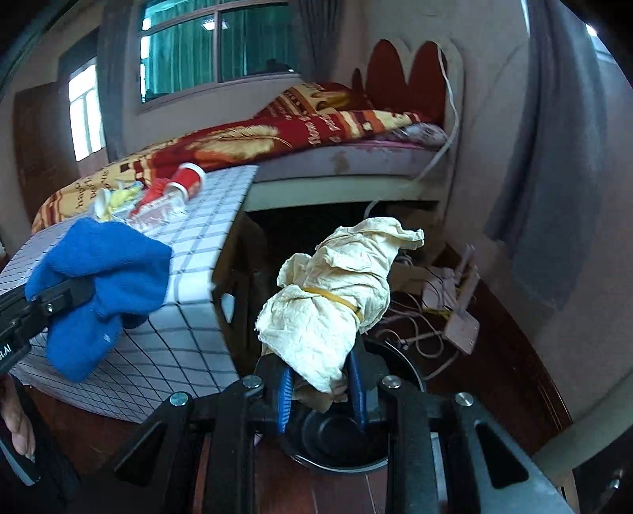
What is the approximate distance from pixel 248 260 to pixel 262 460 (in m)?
0.582

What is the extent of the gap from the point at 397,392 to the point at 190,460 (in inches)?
2.70

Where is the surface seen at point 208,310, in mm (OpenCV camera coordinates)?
(-110, 37, 224)

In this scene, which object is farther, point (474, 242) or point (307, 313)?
point (474, 242)

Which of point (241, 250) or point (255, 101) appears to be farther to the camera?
point (255, 101)

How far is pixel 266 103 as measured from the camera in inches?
66.32

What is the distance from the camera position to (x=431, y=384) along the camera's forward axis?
0.548 metres

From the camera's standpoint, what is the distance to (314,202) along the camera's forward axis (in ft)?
2.635

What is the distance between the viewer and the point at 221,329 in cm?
24.1

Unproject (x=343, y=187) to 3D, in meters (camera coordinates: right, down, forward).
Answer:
(0.083, -0.287, 0.785)

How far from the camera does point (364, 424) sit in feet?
0.211

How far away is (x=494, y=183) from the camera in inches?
23.91

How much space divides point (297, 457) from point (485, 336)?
0.696 metres

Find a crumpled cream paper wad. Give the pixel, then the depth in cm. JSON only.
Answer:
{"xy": [340, 293], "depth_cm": 11.1}

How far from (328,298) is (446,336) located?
0.642 meters

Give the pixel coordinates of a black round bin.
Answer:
(332, 439)

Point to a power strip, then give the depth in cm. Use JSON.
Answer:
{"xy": [455, 316], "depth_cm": 65.6}

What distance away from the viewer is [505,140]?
1.646 ft

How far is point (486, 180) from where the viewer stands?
0.641m

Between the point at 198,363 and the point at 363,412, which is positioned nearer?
the point at 363,412
